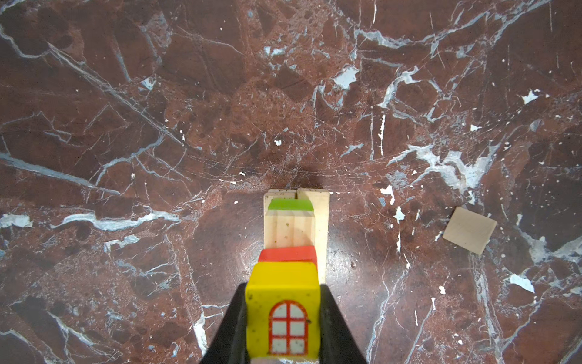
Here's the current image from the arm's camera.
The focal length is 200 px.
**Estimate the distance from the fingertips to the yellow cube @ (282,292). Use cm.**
2.0 cm

